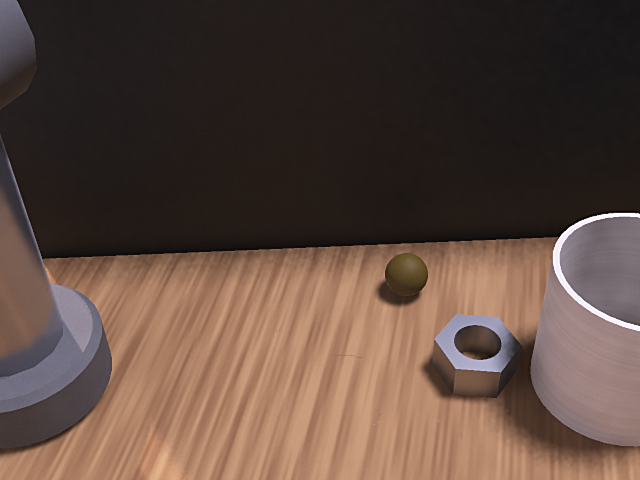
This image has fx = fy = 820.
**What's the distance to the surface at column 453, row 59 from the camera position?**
43.4 centimetres

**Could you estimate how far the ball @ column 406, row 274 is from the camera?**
46.3 centimetres

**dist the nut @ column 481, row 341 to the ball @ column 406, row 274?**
5.7 centimetres

